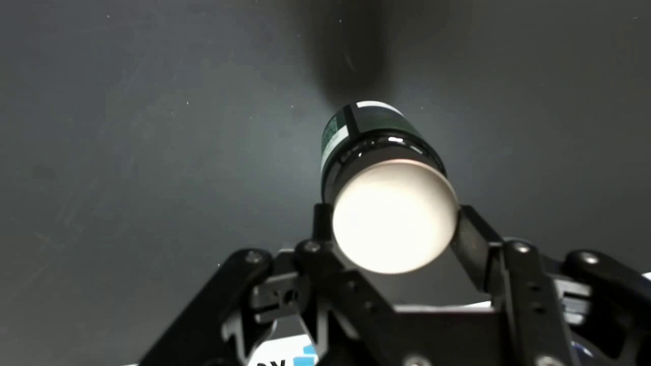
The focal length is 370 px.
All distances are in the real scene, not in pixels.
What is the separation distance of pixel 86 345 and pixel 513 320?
1.770ft

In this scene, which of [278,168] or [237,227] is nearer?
[278,168]

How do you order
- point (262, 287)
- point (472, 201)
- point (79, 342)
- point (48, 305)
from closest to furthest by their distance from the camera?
point (262, 287) → point (472, 201) → point (48, 305) → point (79, 342)

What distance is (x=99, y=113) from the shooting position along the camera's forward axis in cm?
33.5

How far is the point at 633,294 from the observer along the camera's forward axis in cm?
10.0

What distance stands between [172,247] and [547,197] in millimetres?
396

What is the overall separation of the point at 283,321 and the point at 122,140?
263 millimetres

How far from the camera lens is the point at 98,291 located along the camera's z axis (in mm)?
427

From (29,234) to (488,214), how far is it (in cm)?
48.1

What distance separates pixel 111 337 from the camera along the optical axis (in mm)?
460

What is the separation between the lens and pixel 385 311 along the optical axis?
3.37 inches

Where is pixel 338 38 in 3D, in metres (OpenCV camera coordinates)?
(0.009, -0.122, 0.309)

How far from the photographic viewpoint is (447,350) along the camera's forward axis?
0.082 meters

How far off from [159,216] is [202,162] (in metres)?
0.080

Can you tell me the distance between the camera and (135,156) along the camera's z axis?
1.162 feet

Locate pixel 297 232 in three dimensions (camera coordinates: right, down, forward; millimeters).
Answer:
(-32, 51, 396)

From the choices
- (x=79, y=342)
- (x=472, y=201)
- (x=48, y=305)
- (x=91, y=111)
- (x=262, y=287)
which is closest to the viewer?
(x=262, y=287)

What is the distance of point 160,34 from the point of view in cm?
30.7

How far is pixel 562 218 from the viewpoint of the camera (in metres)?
0.393

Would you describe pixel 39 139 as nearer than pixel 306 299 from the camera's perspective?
No

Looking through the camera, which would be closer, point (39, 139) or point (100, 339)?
point (39, 139)

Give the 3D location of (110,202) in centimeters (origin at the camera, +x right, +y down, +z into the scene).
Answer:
(-21.8, 1.7, 37.5)

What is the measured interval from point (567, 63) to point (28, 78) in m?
0.463
